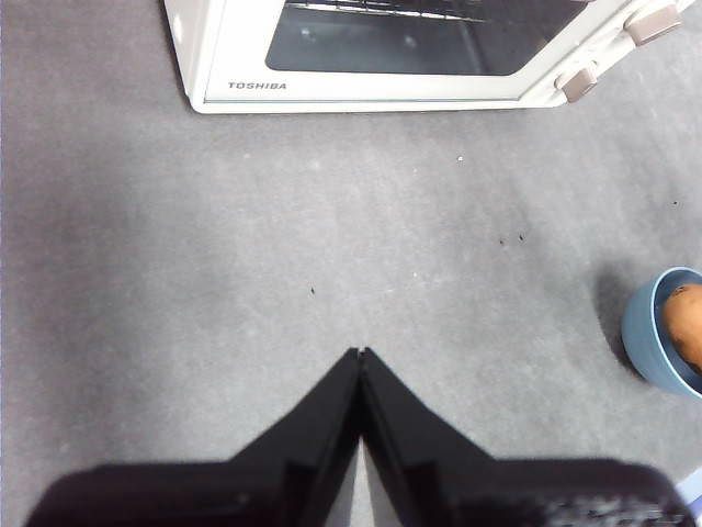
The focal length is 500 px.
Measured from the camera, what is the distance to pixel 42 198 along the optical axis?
31.6 centimetres

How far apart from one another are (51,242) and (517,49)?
375 mm

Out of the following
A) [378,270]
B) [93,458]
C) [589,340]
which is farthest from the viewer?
[589,340]

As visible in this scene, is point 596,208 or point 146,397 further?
point 596,208

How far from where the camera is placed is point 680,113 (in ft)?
2.119

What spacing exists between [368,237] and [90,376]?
0.216 metres

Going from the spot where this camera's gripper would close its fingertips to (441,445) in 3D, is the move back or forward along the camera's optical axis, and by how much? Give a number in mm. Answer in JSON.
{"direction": "back", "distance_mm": 41}

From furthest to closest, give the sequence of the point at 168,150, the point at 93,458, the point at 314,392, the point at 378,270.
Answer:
the point at 378,270 → the point at 168,150 → the point at 93,458 → the point at 314,392

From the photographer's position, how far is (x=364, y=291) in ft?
1.269

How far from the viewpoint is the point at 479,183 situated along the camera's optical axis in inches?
18.48

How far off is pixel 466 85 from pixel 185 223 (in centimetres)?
26.2

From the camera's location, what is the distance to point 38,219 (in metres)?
0.312

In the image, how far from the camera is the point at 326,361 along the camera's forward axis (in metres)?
0.358

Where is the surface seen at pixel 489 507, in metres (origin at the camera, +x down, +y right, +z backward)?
(0.025, 0.013, -0.052)

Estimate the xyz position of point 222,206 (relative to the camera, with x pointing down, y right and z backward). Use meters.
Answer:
(-0.042, -0.100, -0.362)

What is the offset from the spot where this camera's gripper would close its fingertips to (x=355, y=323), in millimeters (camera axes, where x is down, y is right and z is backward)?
(15, -4, -253)

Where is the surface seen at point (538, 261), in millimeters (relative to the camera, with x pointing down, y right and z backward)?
(-2, 168, -469)

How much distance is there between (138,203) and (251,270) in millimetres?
87

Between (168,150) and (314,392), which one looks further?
(168,150)

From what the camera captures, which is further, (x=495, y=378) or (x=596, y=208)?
(x=596, y=208)

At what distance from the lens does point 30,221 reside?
1.016 ft

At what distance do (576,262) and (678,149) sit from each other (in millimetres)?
264

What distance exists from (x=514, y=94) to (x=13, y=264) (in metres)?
0.423

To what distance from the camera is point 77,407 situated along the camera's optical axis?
290 mm

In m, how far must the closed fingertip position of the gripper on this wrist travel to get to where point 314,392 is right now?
0.022

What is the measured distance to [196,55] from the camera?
304 mm

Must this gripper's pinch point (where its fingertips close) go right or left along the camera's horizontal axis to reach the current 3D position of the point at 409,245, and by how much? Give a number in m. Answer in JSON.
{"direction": "right", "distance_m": 0.041}
